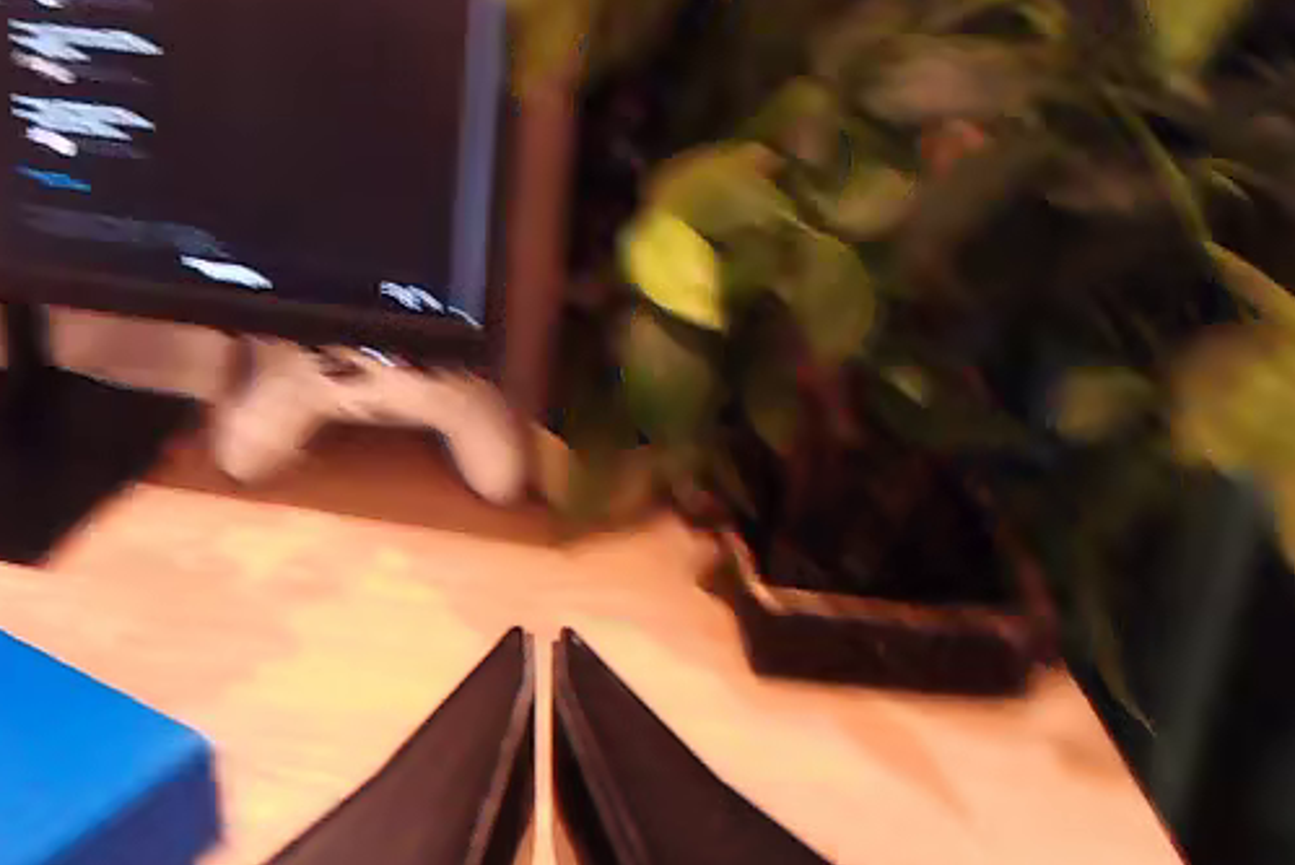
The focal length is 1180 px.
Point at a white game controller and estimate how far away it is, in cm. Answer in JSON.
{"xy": [302, 388], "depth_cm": 62.0}
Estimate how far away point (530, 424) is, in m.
0.61
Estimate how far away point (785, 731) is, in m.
0.46
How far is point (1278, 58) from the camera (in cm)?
39.9
